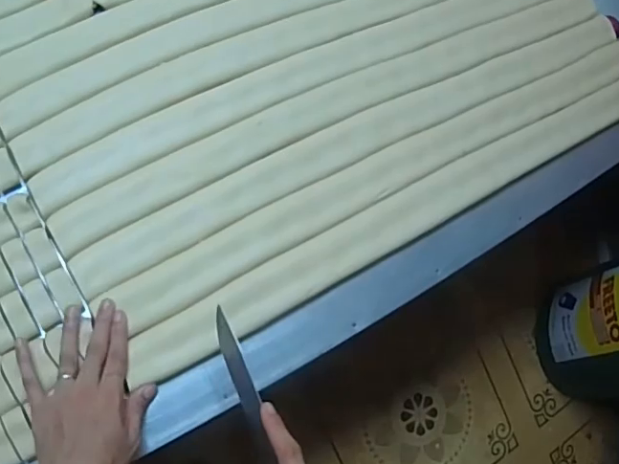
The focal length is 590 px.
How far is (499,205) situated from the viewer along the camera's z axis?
28.57 inches

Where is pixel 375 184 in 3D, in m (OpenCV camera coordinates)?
(0.075, -0.054, 0.668)

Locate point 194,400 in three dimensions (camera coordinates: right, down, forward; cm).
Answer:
(-11.3, 16.8, 56.4)

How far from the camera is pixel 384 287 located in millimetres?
661

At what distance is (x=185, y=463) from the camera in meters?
1.202

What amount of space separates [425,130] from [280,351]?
0.320 metres

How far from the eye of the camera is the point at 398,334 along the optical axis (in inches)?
58.25

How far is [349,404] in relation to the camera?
4.638 ft

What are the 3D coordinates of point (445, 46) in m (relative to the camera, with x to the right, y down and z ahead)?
(0.189, -0.252, 0.756)

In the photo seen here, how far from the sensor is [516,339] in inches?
61.74

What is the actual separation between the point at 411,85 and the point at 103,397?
51.4 centimetres

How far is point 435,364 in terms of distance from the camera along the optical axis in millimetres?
1498

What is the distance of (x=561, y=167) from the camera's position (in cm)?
76.9

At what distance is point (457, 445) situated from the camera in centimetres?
144.0

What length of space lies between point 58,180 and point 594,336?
124.9cm
